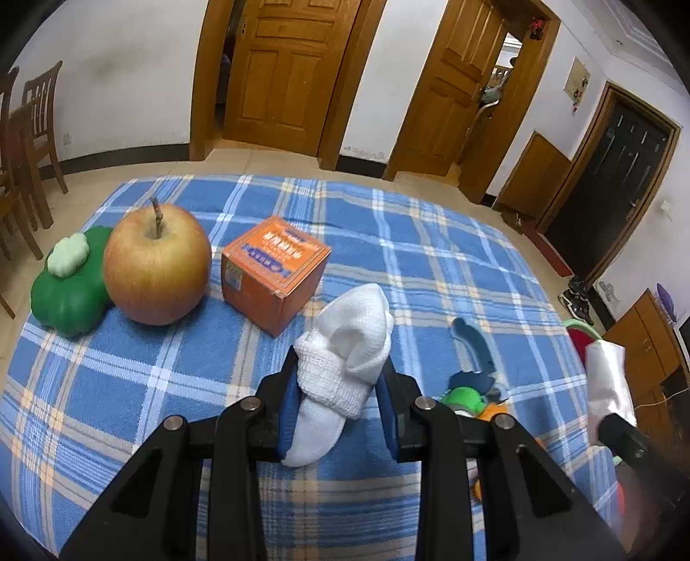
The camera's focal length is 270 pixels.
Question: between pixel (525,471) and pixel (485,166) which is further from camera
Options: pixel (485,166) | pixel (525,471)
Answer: pixel (485,166)

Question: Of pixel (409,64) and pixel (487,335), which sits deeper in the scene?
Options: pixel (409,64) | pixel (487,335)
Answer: pixel (409,64)

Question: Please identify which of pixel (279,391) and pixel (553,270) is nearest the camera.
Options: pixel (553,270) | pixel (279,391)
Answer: pixel (279,391)

